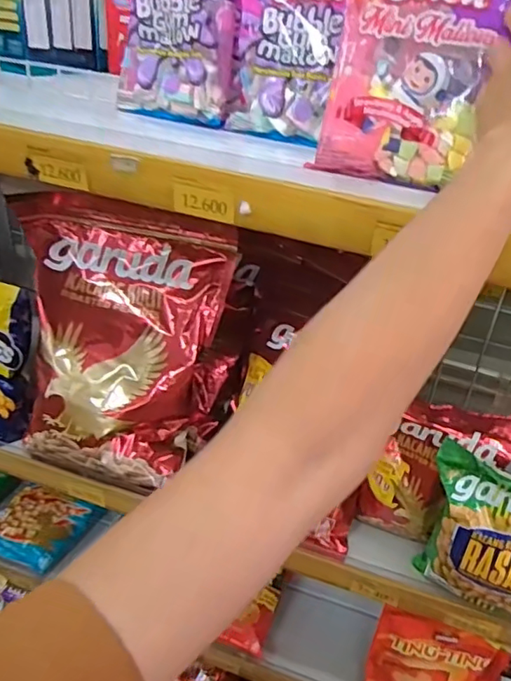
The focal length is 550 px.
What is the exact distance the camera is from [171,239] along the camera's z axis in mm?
608

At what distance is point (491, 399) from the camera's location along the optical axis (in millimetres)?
762

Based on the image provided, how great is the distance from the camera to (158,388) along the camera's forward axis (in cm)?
59.6

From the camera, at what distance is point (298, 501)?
24.4 cm

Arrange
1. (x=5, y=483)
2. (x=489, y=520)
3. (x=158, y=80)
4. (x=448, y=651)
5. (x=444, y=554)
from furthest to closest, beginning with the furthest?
(x=5, y=483) > (x=158, y=80) > (x=448, y=651) > (x=444, y=554) > (x=489, y=520)

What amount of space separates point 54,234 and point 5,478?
0.483 m

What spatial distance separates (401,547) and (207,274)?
1.187 ft

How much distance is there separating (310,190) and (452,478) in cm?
27.1

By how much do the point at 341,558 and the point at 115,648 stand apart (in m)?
0.409

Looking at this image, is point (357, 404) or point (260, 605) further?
point (260, 605)

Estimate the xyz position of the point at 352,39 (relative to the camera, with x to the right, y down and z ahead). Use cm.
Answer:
(8.2, -24.6, 47.6)

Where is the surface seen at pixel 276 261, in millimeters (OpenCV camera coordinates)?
(29, -99, 722)

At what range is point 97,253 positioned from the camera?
63.9cm

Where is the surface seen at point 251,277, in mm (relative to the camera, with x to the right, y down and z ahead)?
(-3, -79, 721)

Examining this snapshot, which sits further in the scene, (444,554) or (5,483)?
(5,483)

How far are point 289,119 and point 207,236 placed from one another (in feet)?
0.523

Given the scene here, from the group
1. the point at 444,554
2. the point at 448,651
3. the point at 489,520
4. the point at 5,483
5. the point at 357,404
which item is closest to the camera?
the point at 357,404

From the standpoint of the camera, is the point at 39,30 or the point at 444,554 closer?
the point at 444,554

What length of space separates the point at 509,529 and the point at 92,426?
1.389 ft

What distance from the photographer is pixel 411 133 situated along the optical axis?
0.459m

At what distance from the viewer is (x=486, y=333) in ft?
2.388

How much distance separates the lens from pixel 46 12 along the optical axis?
965 mm

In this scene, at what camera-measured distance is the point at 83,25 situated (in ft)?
3.443
